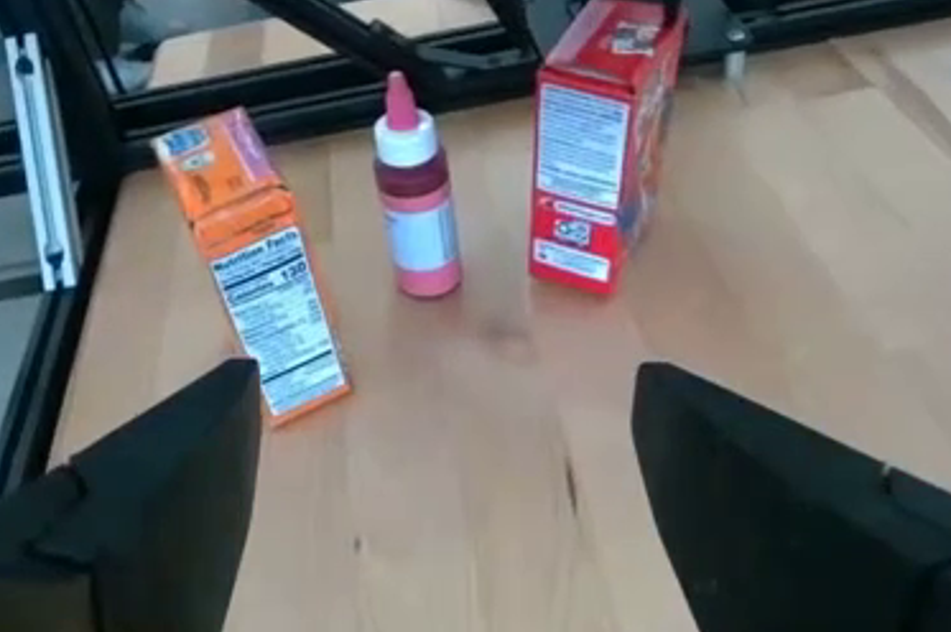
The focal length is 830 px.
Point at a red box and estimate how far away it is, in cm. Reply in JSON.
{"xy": [605, 80], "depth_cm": 32.4}
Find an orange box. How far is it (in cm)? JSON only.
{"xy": [238, 202], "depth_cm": 30.5}
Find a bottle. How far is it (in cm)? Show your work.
Position in the image: (414, 169)
Edge pixels: (377, 189), (451, 180)
Apparent size = √((451 - 377)² + (189 - 180)²) = 75 px
Physical size ≈ 3.4 cm
Depth = focal length · physical size / apparent size = 830 · 3.4 / 75 = 37.6 cm
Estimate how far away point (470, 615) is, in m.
0.301
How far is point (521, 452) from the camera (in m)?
0.348
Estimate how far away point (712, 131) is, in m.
0.483
